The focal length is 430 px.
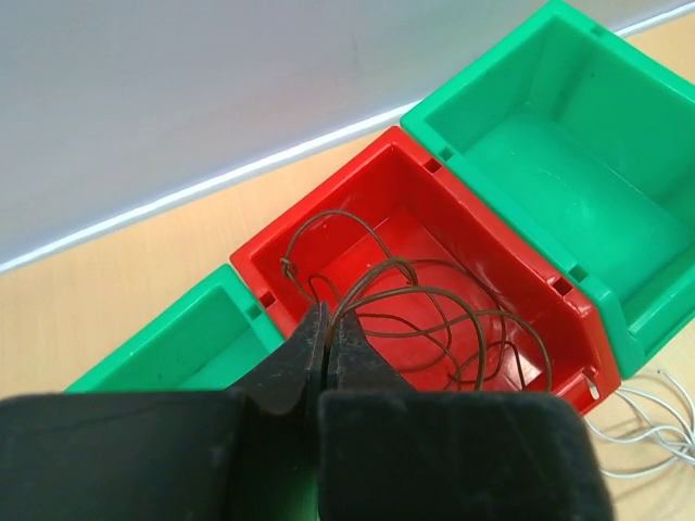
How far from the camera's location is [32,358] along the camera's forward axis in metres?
0.325

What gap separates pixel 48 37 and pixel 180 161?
0.381 ft

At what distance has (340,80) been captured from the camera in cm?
29.2

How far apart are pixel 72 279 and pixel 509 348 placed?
1.098ft

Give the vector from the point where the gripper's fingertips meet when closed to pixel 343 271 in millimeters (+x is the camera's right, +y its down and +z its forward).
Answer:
(1, -13, 144)

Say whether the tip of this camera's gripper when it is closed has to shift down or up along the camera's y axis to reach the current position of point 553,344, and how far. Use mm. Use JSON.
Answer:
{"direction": "down", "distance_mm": 27}

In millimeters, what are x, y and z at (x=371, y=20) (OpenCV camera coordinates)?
(13, -149, 255)

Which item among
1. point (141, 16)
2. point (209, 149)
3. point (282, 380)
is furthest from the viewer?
point (209, 149)

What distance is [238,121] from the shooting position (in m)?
0.298

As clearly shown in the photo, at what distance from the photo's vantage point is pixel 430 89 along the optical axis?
32.8 cm

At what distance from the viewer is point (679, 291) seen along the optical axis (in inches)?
8.43

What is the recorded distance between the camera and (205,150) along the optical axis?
31.3 centimetres

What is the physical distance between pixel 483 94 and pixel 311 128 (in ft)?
0.431

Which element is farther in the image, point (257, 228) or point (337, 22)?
point (257, 228)

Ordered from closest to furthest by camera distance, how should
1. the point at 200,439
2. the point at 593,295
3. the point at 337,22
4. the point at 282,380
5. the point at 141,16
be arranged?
the point at 200,439
the point at 282,380
the point at 593,295
the point at 141,16
the point at 337,22

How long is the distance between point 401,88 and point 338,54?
0.211ft

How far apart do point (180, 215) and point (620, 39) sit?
314 millimetres

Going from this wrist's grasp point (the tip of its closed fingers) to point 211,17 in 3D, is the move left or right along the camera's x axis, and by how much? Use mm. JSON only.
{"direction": "left", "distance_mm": 68}

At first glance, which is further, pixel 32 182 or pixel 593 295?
pixel 32 182

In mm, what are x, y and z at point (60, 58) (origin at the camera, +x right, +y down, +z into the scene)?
(-152, -109, 219)

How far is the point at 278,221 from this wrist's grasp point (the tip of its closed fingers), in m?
0.095

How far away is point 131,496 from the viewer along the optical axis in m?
0.029

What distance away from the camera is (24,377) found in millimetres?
321

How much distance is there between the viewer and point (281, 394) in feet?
0.240

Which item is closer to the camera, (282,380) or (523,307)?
(282,380)

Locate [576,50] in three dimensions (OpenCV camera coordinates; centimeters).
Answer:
(13.0, -12.4, 24.2)

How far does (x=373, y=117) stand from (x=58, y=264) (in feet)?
0.931
